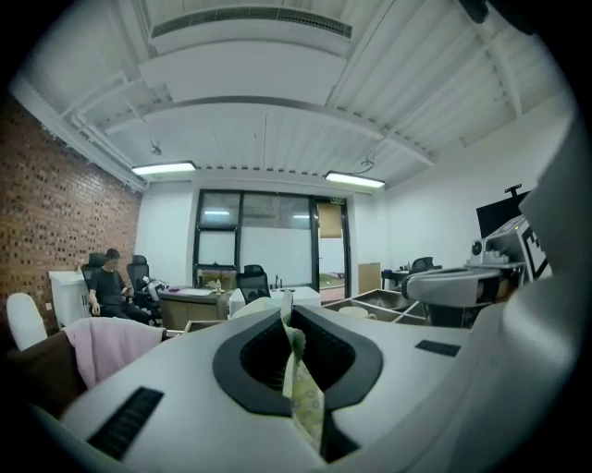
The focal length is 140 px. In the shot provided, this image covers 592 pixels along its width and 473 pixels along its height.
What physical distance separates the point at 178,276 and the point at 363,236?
4333mm

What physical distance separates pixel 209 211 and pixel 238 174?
1.047 meters

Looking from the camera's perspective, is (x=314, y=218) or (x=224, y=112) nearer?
(x=224, y=112)

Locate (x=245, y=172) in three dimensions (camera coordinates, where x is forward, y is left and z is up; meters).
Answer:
(2.708, 1.029, 1.296)

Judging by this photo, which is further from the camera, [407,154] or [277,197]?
[277,197]

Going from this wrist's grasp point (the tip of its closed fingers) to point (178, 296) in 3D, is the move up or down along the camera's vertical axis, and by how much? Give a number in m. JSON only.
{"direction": "down", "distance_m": 0.696}

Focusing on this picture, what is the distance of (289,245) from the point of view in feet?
10.578

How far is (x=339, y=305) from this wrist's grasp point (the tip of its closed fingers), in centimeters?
47.5

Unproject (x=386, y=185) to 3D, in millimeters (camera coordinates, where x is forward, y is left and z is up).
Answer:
(3441, -2579, 1385)

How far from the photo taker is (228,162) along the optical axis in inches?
94.87

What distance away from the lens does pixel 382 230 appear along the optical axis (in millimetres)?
3560

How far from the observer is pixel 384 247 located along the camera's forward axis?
3615mm

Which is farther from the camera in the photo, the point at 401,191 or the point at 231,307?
the point at 401,191

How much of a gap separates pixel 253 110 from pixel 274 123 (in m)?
0.470

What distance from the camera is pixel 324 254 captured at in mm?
3462

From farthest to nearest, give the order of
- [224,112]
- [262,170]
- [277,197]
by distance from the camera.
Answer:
[277,197] > [262,170] > [224,112]

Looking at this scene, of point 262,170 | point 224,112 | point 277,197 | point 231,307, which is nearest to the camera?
point 224,112

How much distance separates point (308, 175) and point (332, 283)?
8.876ft

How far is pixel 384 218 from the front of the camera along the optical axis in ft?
11.798

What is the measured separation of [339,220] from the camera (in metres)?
3.738

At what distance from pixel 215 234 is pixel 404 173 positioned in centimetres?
461.4

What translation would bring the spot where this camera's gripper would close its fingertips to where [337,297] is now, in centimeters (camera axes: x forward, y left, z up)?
(328.3, -109.4, -159.3)

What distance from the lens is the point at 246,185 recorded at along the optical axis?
2.958 m

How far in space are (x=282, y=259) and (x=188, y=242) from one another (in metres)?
1.995

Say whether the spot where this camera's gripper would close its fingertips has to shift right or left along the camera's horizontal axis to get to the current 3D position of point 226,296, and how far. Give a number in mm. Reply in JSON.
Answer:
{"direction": "left", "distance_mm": 934}

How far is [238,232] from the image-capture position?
9.497ft

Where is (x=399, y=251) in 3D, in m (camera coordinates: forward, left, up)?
(3.166, -2.727, -0.464)
